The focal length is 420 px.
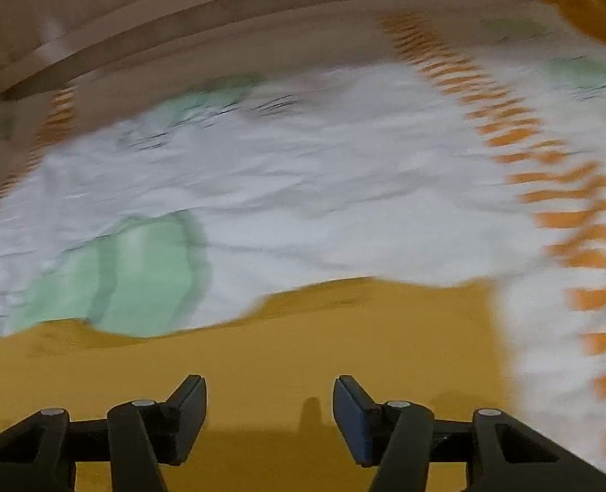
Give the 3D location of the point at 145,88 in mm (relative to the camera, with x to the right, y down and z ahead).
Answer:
(-356, -374, 875)

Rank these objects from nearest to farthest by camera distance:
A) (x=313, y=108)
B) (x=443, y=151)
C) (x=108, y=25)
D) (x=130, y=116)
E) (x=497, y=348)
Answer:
(x=497, y=348), (x=443, y=151), (x=313, y=108), (x=130, y=116), (x=108, y=25)

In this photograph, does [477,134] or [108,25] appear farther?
[108,25]

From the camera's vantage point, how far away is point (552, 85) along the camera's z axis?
47.4 cm

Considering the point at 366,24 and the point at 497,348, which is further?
the point at 366,24

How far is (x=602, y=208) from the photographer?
0.27m

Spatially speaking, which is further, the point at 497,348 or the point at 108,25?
the point at 108,25

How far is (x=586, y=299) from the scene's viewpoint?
21.8 cm

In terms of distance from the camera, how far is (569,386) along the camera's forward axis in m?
0.18

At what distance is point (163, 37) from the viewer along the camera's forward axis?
38.95 inches

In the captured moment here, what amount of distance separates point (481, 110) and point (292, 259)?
0.30 meters

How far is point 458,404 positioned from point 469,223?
0.15 meters

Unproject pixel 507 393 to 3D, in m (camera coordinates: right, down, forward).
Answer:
(0.104, 0.071, 0.183)

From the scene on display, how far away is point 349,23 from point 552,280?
0.79 m

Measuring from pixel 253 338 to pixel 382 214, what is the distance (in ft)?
0.47

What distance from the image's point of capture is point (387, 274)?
28.0 centimetres

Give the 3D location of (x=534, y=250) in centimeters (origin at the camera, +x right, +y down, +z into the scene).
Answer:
(16.2, 0.0, 26.0)

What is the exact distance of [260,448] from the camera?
0.19m

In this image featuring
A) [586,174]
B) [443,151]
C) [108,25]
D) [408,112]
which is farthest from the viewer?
[108,25]

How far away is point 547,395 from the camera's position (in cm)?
18.2

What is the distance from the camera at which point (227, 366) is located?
0.24 m

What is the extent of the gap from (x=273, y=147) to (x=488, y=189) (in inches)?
9.70

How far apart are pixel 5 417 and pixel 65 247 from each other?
0.24 metres
